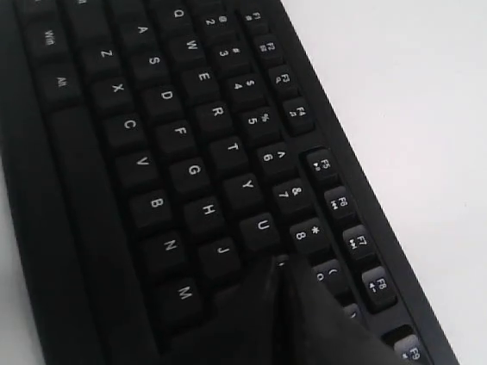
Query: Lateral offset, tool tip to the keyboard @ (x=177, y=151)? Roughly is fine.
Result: left by 43 millimetres
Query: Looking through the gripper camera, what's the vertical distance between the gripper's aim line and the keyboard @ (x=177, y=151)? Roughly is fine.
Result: up by 25 millimetres
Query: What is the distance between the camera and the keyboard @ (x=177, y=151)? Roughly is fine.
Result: approximately 184 millimetres
